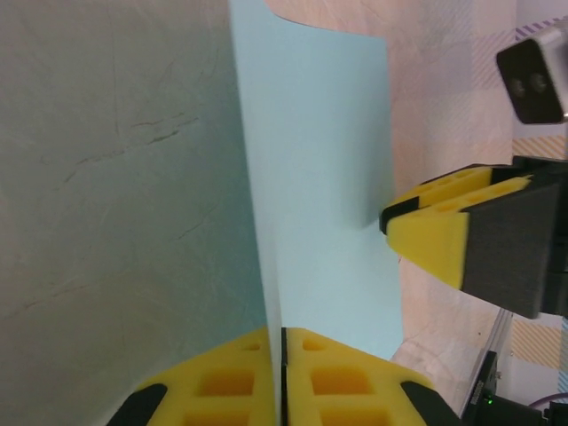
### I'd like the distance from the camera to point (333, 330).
16.4 centimetres

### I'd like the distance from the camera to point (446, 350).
32.5 centimetres

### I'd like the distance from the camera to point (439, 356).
30.8 centimetres

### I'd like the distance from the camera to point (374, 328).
20.0 centimetres

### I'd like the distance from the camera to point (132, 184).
8.8 centimetres

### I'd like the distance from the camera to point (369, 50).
17.6 centimetres

